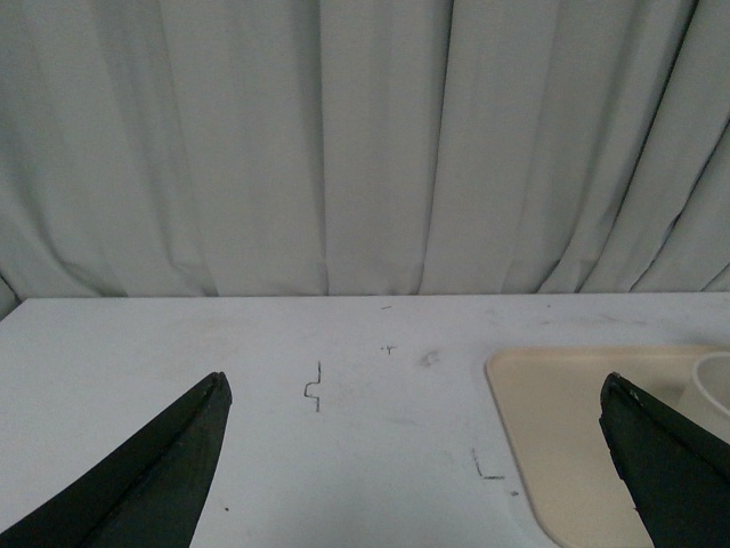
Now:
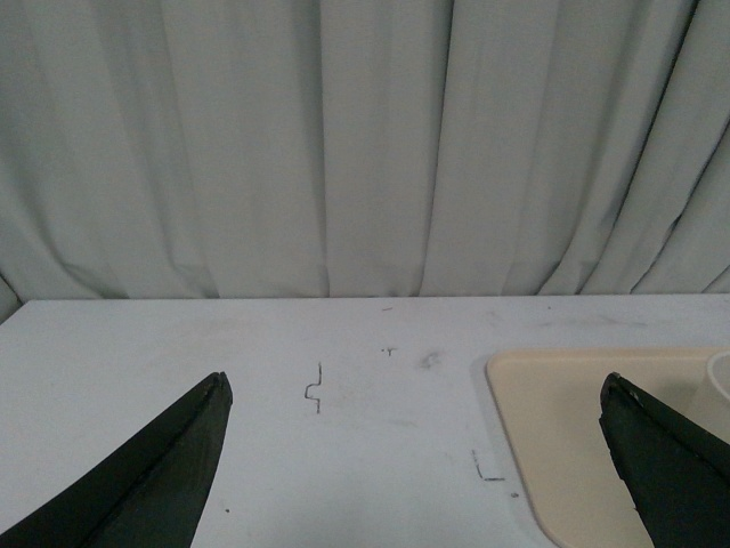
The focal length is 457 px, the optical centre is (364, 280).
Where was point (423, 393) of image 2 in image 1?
[423, 391]
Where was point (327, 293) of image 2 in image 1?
[327, 292]
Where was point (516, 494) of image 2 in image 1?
[515, 493]
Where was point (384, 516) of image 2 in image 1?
[384, 515]
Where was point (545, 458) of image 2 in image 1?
[545, 456]
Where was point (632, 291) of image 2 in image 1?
[631, 289]
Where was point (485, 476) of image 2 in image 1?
[484, 474]
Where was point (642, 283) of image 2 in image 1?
[642, 281]
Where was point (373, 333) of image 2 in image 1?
[372, 332]
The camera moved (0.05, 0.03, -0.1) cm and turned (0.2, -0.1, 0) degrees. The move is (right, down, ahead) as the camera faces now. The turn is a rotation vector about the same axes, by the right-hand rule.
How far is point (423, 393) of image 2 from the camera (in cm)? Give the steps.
Match in image 1: (423, 391)
Lens distortion: small
Without the rotation = (423, 391) rotated by (-0.2, 0.1, 0) degrees = (424, 393)
Disparity in x = 424 − 423 = 1 px, too small to triangulate
Depth by eye ≈ 45.6 cm
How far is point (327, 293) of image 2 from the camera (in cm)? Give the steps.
Match in image 1: (327, 292)
Lens distortion: small
Without the rotation = (327, 292) rotated by (-0.2, 0.1, 0) degrees = (328, 294)
Disparity in x = 328 − 327 = 1 px, too small to triangulate
Depth by eye ≈ 59.8 cm
